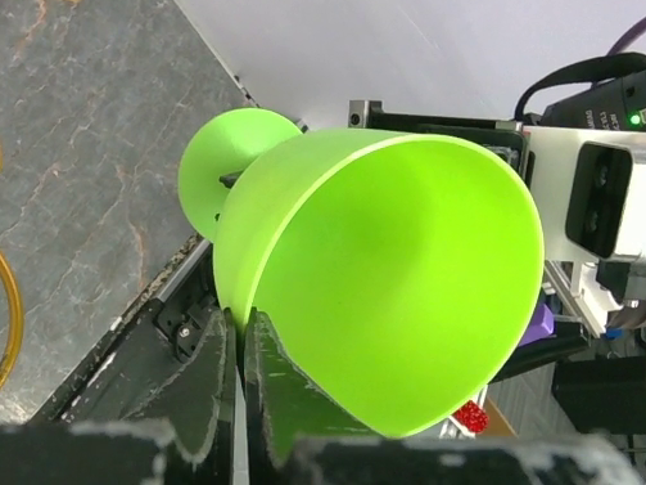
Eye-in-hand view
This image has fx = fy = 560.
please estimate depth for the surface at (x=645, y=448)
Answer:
Maybe 354.4cm.
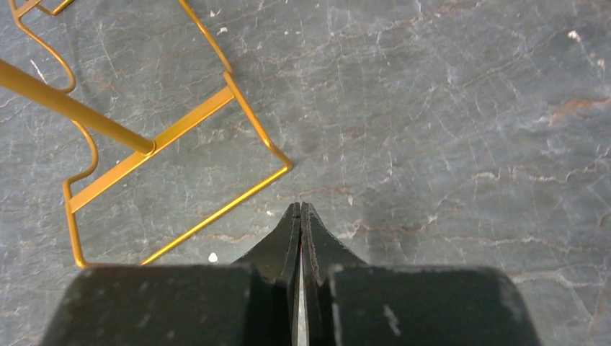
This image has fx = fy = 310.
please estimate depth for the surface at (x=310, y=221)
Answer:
Maybe 11.6cm.
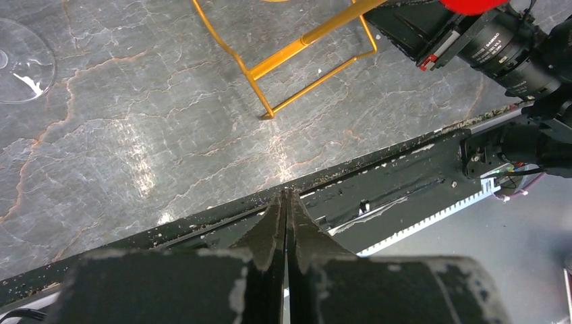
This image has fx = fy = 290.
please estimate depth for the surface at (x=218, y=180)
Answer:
Maybe 34.5cm.
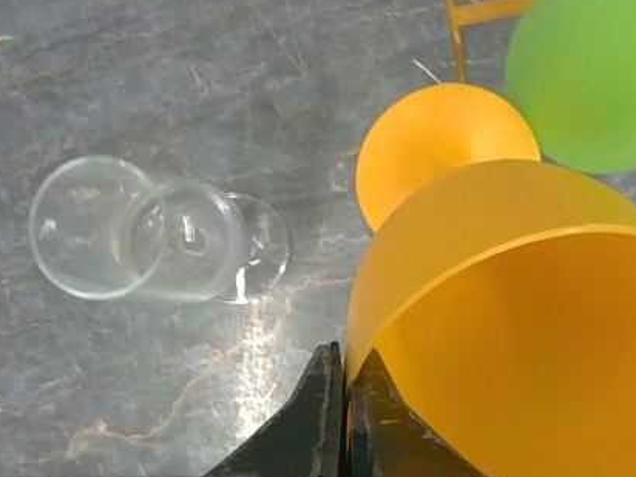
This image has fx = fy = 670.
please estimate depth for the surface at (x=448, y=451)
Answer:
Maybe 8.7cm.
